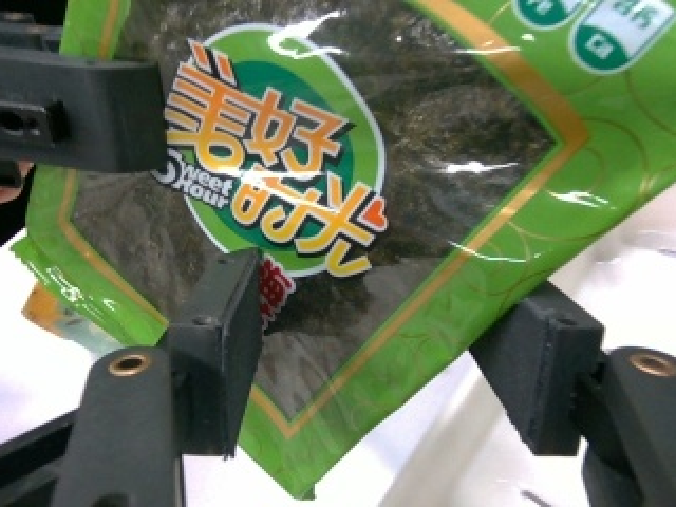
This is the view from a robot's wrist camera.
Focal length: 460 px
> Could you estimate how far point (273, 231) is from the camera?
98 millimetres.
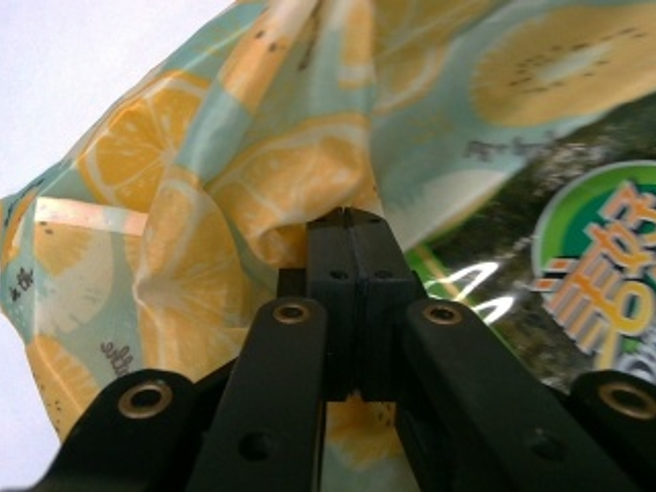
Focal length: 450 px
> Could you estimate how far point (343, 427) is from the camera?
88 millimetres.
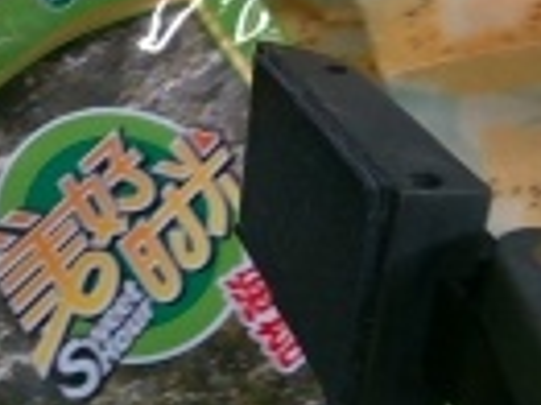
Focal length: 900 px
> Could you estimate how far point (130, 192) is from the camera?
176 millimetres.
